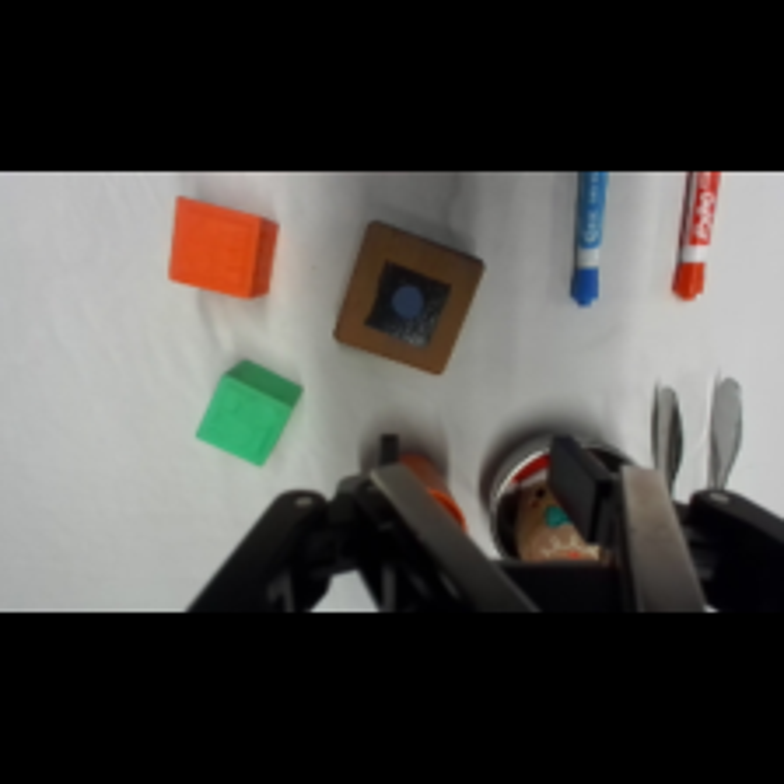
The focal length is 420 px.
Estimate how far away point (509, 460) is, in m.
0.377
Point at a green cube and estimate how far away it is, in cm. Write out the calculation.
Position in the image: (246, 411)
Edge pixels: (213, 393), (282, 428)
Size in pixels = √((282 - 213)² + (428 - 393)²) = 77 px
Actual size ≈ 5.7 cm
Depth = focal length · actual size / size in pixels = 420 · 5.7 / 77 = 31.1 cm
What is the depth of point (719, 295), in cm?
35.6
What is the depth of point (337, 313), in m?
0.353
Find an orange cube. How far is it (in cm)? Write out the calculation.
Position in the image: (222, 246)
Edge pixels: (212, 288), (230, 210)
Size in pixels = √((230 - 212)² + (288 - 210)²) = 80 px
Actual size ≈ 5.4 cm
Depth = focal length · actual size / size in pixels = 420 · 5.4 / 80 = 28.4 cm
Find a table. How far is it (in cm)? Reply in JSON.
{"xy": [106, 456], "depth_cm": 38.4}
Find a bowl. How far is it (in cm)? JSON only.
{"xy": [526, 470], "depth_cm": 35.6}
